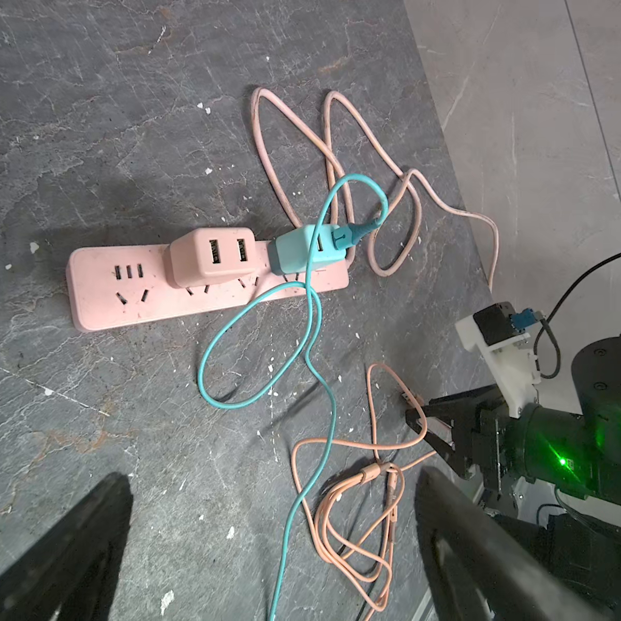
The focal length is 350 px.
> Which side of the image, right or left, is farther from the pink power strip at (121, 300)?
right
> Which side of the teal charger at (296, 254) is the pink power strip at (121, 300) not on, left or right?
right
